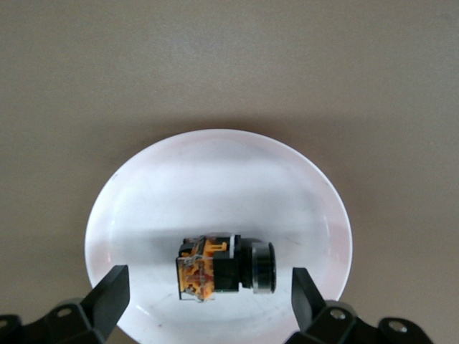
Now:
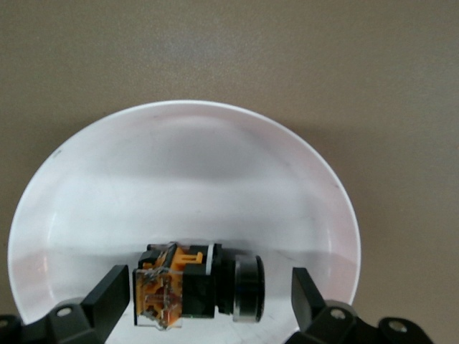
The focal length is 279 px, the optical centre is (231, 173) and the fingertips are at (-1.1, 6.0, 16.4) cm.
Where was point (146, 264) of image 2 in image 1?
[184, 253]
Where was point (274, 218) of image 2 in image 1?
[280, 211]
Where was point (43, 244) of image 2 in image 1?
[106, 243]
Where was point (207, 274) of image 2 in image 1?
[231, 258]
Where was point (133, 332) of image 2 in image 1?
[179, 305]
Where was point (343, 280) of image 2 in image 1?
[341, 258]
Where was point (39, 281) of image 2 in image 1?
[106, 270]
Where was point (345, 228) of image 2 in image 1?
[338, 217]
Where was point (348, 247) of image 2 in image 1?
[342, 232]
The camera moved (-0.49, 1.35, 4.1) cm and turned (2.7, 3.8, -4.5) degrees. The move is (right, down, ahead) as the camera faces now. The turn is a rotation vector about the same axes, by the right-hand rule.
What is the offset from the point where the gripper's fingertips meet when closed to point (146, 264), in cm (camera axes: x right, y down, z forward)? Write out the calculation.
Same point in image 1: (184, 253)
Lens distortion: small
With the camera's turn undone = (184, 253) rotated by (-2.7, -3.8, 4.5) degrees = (157, 264)
Parallax in x = 157 - 146 = 11 px
Pixels from centre = 157 - 231 = -74 px
Depth = (focal length * move right - pixels from centre * move ahead) / parallax = (279 * (-0.49) - (-74) * 4.1) / 11 = (-136.71 - (-303.4)) / 11 = 166.69 / 11 = 15.2 cm
Right of the camera = (x - centre x) * depth / focal length = (146 - 231) * 15.2 / 279 = -4.6 cm
Down from the camera = (y - centre y) * depth / focal length = (264 - 173) * 15.2 / 279 = 5.0 cm
Offset = (right, down, depth) - fingertips = (-4.6, 5.0, 15.2) - (-1.1, 6.0, 16.4) = (-3.5, -1.0, -1.2) cm
Between the fingers? maybe
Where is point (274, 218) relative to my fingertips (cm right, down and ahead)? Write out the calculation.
Same point in image 1: (280, 211)
Lens distortion: small
With the camera's turn undone = (280, 211) rotated by (-2.7, -3.8, 4.5) degrees = (258, 227)
Parallax in x = 258 - 274 = -16 px
Pixels from centre = 258 - 231 = 27 px
Depth = (focal length * move right - pixels from centre * move ahead) / parallax = (279 * (-0.49) - 27 * 4.1) / (-16) = (-136.71 - 110.7) / (-16) = -247.41 / (-16) = 15.5 cm
Right of the camera = (x - centre x) * depth / focal length = (274 - 231) * 15.5 / 279 = 2.4 cm
Down from the camera = (y - centre y) * depth / focal length = (218 - 173) * 15.5 / 279 = 2.5 cm
Offset = (right, down, depth) - fingertips = (2.4, 2.5, 15.5) - (-1.1, 6.0, 16.4) = (3.5, -3.5, -0.9) cm
Between the fingers? no
